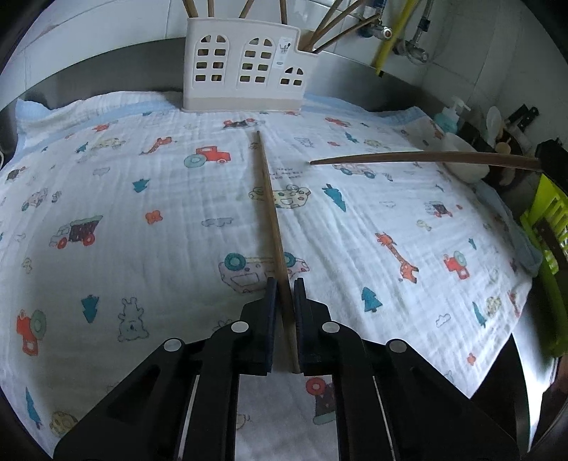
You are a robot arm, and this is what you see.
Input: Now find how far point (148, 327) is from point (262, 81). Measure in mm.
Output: 313
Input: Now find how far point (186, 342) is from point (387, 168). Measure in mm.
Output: 287
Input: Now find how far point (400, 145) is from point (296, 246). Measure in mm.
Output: 320
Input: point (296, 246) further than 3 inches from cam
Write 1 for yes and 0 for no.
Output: 1
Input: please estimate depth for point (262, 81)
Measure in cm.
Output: 25.8
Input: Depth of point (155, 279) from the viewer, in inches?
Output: 4.5
